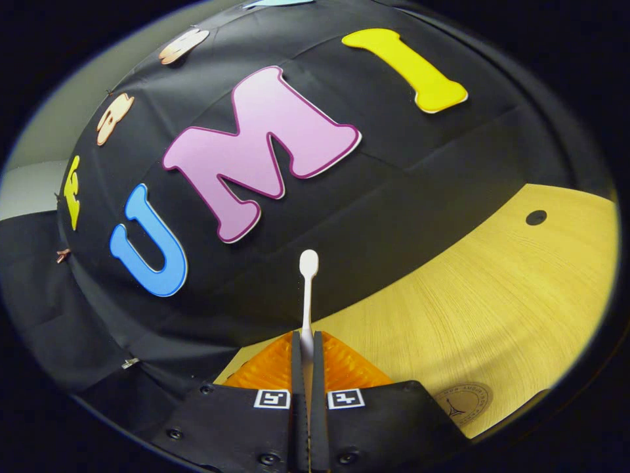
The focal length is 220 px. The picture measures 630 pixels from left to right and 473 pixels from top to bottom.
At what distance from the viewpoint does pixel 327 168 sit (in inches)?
14.38

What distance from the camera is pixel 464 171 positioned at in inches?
13.29

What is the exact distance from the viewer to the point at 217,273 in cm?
45.7

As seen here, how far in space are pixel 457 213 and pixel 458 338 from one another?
0.944ft

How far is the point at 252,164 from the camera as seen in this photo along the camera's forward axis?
36.9 cm

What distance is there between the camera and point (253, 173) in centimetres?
37.5

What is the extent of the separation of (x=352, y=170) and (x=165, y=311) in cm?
69.8

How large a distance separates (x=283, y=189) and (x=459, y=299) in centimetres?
37.4

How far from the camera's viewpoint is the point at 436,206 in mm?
372

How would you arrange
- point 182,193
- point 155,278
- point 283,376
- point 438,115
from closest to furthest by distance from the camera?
1. point 283,376
2. point 438,115
3. point 182,193
4. point 155,278

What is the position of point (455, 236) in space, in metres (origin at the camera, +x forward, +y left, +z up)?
(0.391, -0.307, 0.002)

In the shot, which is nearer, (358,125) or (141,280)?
(358,125)

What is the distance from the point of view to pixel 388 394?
5.7 centimetres

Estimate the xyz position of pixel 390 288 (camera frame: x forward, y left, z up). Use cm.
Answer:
(43.2, -16.6, -12.8)

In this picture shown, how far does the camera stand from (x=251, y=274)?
1.485 feet

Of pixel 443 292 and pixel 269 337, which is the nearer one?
pixel 443 292

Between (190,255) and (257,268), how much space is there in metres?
0.17

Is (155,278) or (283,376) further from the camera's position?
(155,278)

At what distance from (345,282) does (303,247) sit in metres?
0.13

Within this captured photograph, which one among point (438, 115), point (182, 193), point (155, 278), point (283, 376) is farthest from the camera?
point (155, 278)

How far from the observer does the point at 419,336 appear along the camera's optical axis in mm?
257

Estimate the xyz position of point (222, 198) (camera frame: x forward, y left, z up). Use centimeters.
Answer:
(39.4, 18.6, 8.8)

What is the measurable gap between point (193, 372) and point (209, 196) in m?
0.81
